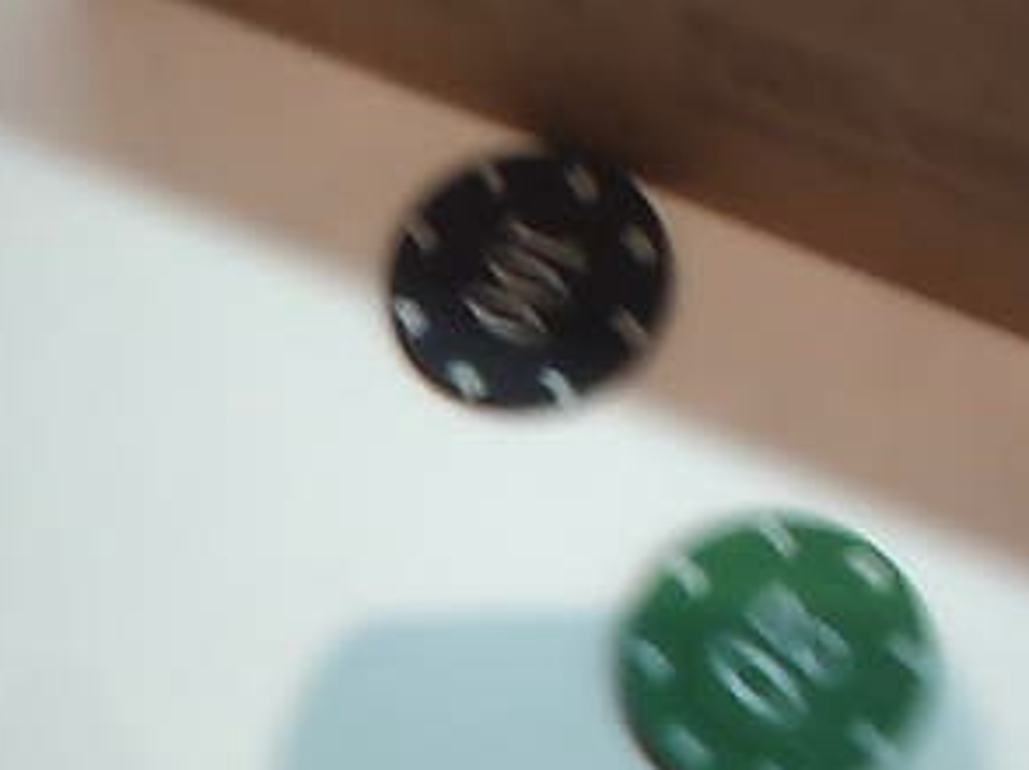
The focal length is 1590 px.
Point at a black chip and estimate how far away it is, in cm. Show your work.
Pixel: (533, 257)
Endpoints: (393, 280), (666, 280)
Size in the image = 666 - 393 = 273 px
Physical size ~ 3.6 cm
Depth = focal length * physical size / size in the image = 1590 * 3.6 / 273 = 21.0 cm
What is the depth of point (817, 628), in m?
0.20
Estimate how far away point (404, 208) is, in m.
0.22
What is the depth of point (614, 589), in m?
0.20
